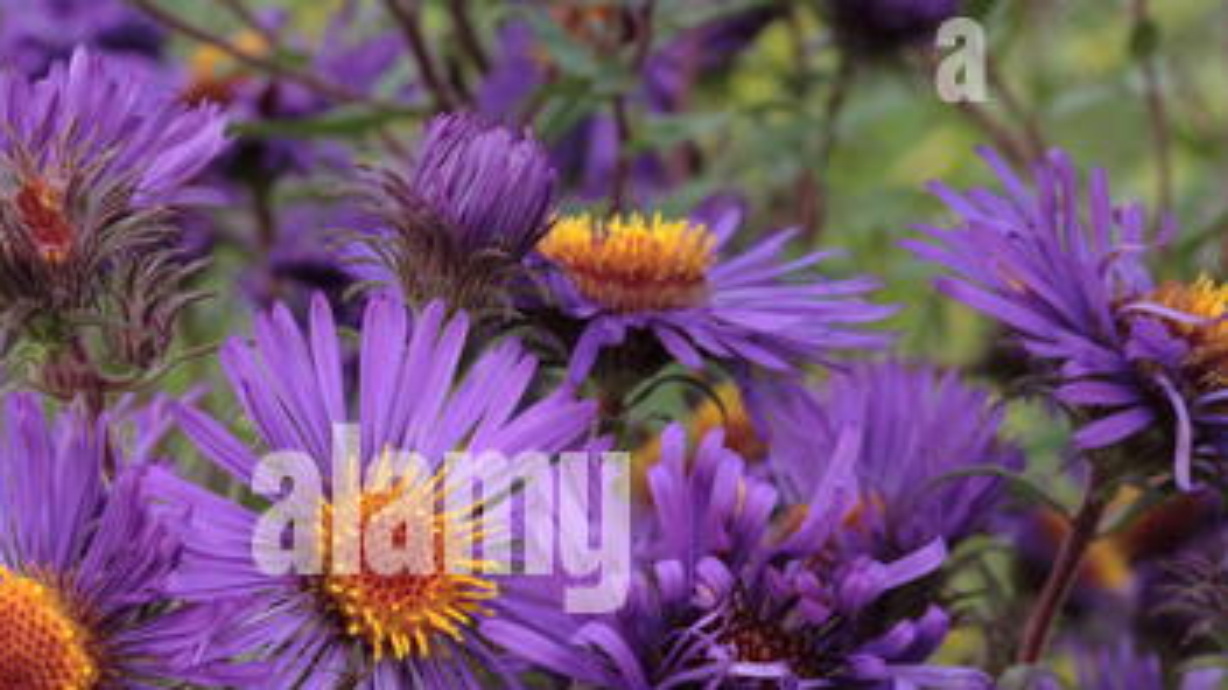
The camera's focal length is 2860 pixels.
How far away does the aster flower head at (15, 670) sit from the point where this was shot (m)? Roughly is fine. Measured from the camera, the aster flower head at (15, 670) is 0.21 metres away.
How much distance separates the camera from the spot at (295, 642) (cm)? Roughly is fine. The camera sees the spot at (295, 642) at a depth of 21 centimetres.
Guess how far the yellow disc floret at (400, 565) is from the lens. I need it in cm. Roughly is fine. The yellow disc floret at (400, 565) is at a depth of 21 centimetres.
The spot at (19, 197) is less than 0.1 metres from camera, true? no
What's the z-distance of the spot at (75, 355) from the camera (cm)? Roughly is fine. The spot at (75, 355) sits 21 centimetres from the camera.
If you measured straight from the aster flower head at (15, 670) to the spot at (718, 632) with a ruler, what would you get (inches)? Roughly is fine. The 3D distance between the aster flower head at (15, 670) and the spot at (718, 632) comes to 2 inches.
